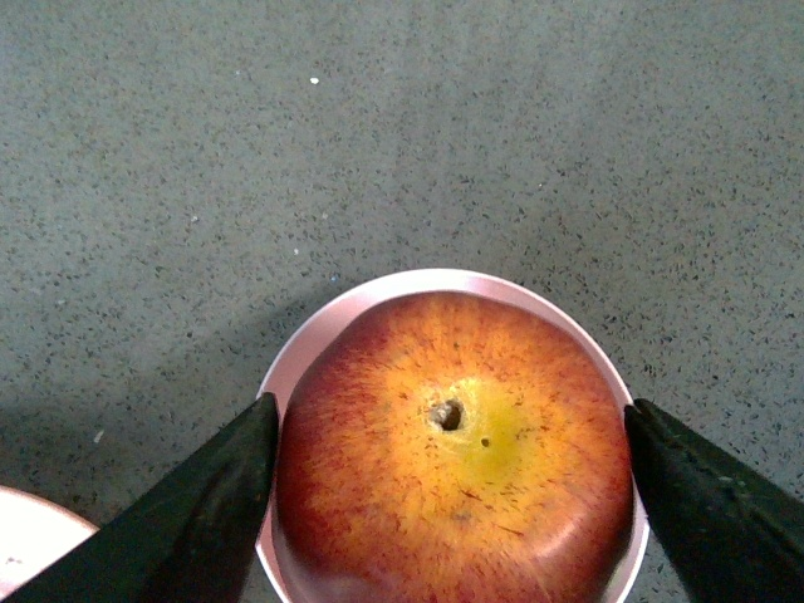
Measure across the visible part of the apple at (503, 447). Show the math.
Real size ≈ 6.2 cm
Endpoints: (279, 447), (628, 447)
Size in the image = 628 - 279 = 349 px
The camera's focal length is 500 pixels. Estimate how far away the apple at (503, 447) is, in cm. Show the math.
Distance = focal length · real size / size in the image = 500 · 6.2 / 349 = 8.9 cm
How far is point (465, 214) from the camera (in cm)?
24.3
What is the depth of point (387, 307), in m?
0.099
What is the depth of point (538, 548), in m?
0.076
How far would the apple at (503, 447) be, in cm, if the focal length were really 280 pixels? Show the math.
Distance = focal length · real size / size in the image = 280 · 6.2 / 349 = 5.0 cm
